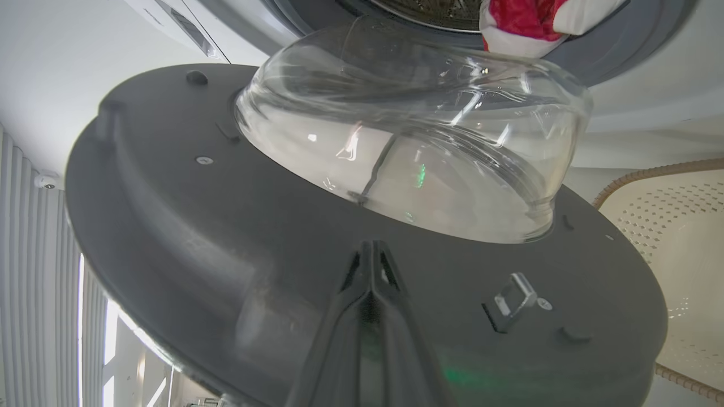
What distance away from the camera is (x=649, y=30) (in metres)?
0.219

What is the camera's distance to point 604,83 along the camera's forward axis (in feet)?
0.906

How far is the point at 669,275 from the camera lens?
1.036 ft

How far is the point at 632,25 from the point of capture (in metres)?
0.227

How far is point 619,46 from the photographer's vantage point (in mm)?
242

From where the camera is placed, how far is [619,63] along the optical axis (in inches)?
9.83

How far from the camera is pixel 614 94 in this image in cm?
28.4
